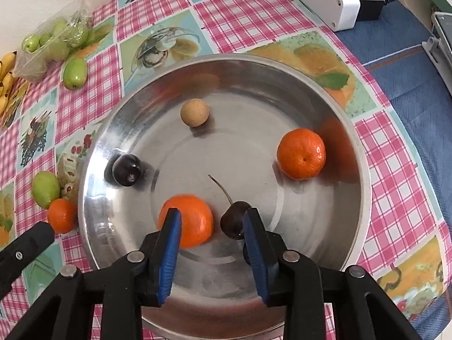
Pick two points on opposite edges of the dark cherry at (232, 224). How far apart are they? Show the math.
Physical size: about 2.7 cm
Edge pixels: (229, 238), (238, 201)
Apparent size = sqrt((238 - 229)^2 + (238 - 201)^2) = 38 px
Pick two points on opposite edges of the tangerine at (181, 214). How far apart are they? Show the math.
Physical size: about 4.1 cm
Edge pixels: (166, 200), (208, 240)
Apparent size = sqrt((208 - 166)^2 + (240 - 200)^2) = 58 px
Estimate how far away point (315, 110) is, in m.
0.159
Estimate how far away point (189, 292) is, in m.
0.158
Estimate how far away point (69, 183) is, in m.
0.229
